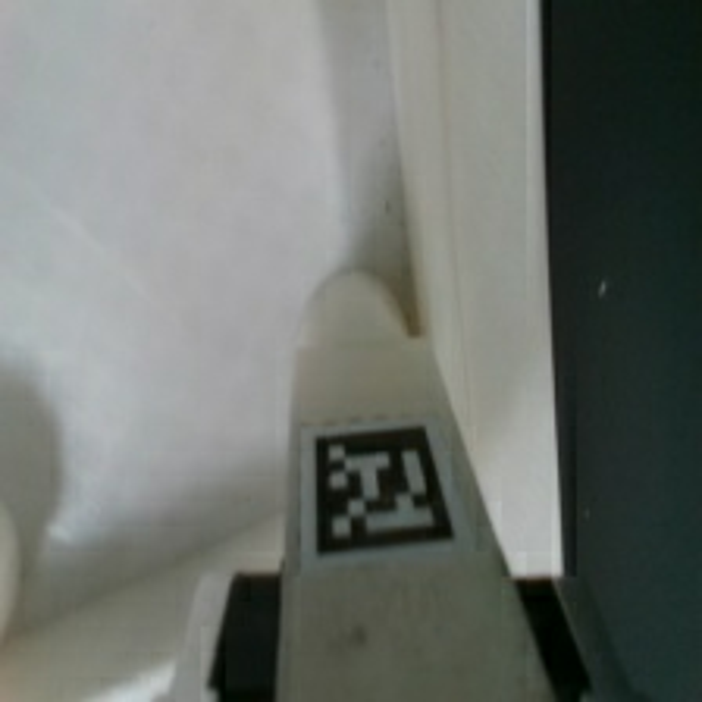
[request] Length of the straight line joining pixel <644, 402> and pixel <283, 61>? [centimetres] Number only.
[reply] 12.3
[request] Would you say pixel <70, 145> or pixel <675, 286> is farther from the camera?
[reply] pixel <675, 286>
[request] Could you tell me how far apart pixel <665, 48> and pixel <675, 286> really are? [centimetres] Number only.
[reply] 4.0
[request] How much further from the lens than pixel <665, 48> is pixel <644, 402>? [centimetres] Number only.
[reply] 2.3
[request] How far off is pixel <1, 299> from whoever took this picture? [centimetres] Number only.
[reply] 12.5
[request] Does pixel <283, 61> lie beyond 21 centimetres of the camera? (yes/no)
[reply] no
